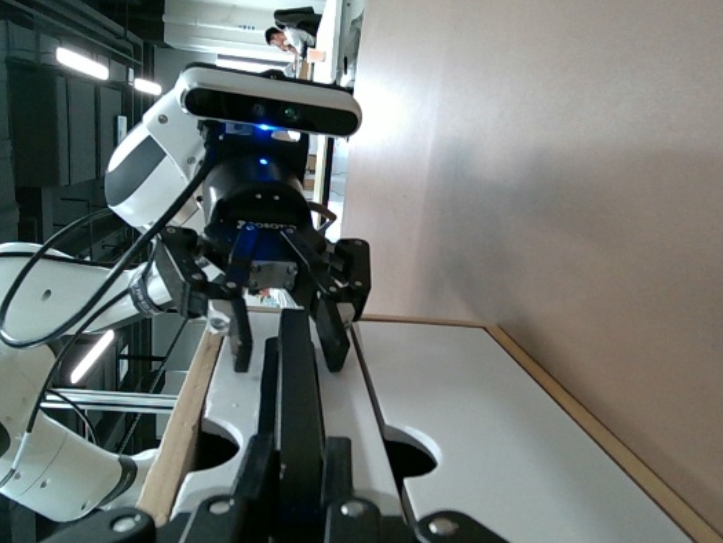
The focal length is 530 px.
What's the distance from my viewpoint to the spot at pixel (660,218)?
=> about 9.4 in
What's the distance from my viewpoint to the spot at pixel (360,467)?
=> about 7.5 in
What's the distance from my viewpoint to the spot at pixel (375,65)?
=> about 39.6 in
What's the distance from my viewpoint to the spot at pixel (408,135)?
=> about 28.1 in
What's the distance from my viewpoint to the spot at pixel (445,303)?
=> about 20.3 in
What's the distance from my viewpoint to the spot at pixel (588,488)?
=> about 7.9 in
